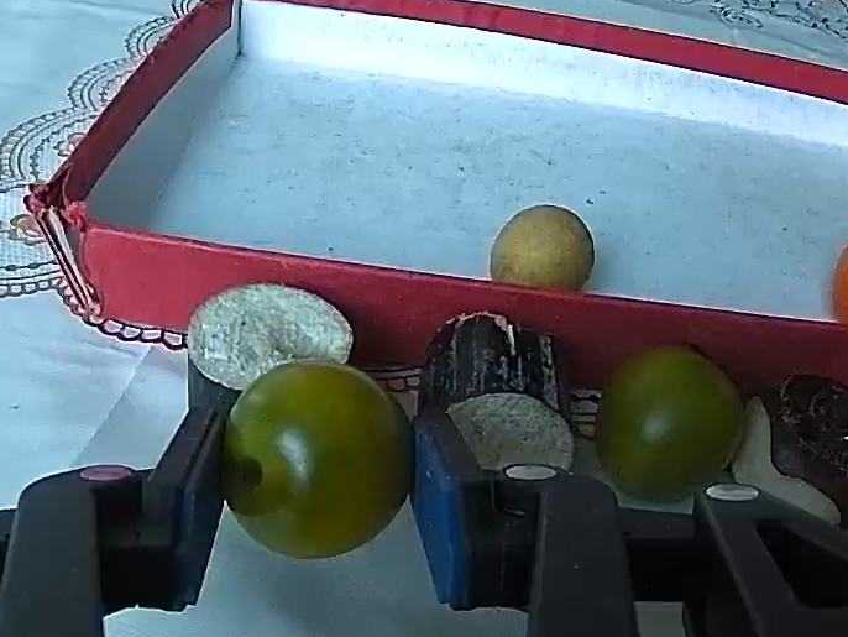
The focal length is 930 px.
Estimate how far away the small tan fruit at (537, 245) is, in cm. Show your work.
Real span ≈ 2.8 cm
Edges: (494, 240), (595, 254)
Span in the image = √((595 - 494)² + (254 - 240)²) = 102 px
Depth = focal length · real span / span in the image = 930 · 2.8 / 102 = 25.5 cm
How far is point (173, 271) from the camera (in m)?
0.214
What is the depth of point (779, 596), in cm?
6.9
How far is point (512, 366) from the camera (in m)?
0.186
